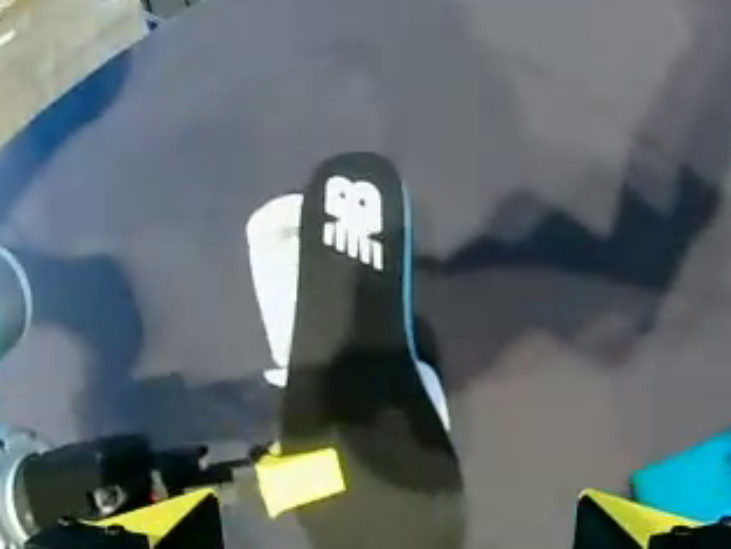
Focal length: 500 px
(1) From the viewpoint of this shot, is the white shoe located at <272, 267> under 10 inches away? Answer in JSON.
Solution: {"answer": false}
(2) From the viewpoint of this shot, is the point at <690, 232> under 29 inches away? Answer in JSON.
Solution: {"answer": true}
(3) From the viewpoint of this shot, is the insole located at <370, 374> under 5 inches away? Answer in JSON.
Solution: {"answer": false}
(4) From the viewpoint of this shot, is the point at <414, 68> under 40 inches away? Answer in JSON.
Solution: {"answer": true}
